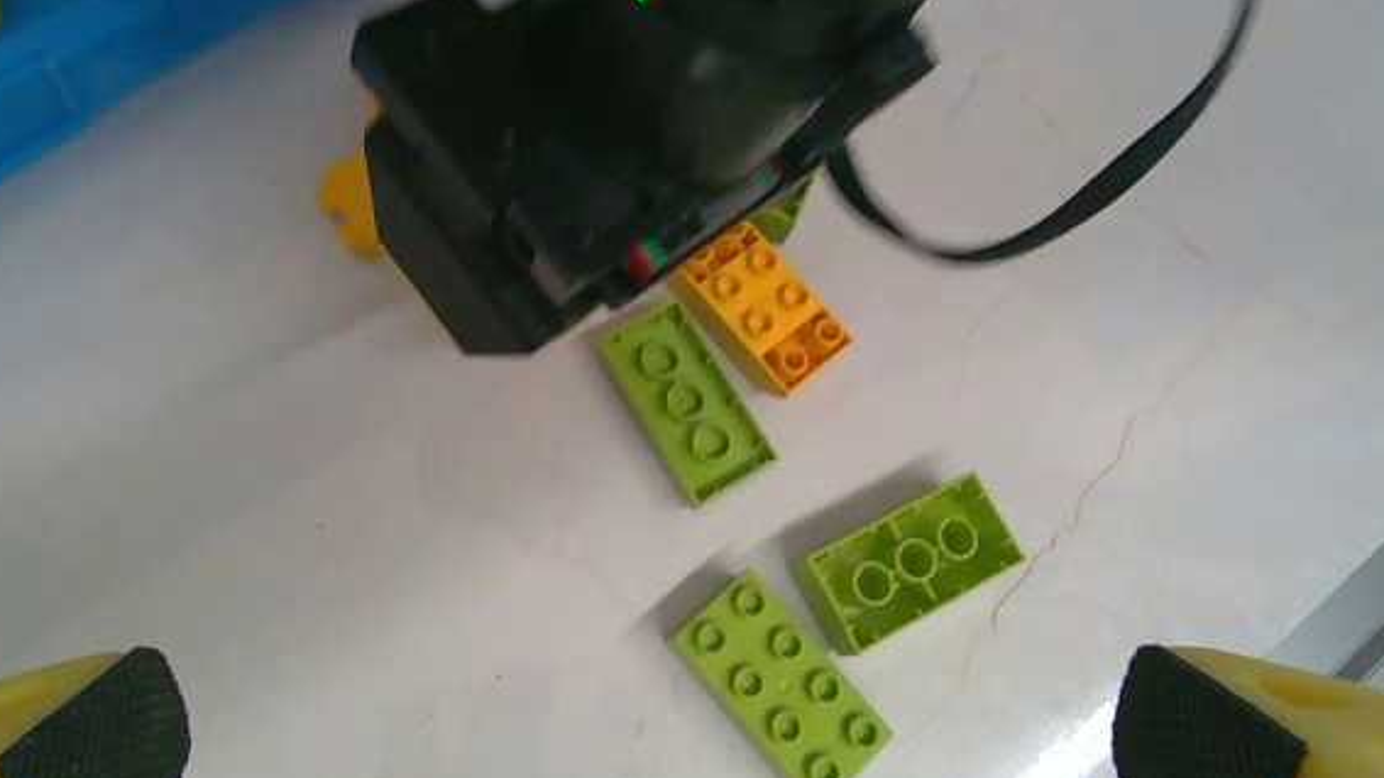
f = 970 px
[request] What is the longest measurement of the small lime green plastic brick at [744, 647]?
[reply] 63 millimetres.
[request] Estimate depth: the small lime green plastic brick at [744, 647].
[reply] 281 millimetres.
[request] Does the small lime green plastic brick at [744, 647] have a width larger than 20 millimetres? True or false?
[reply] True.
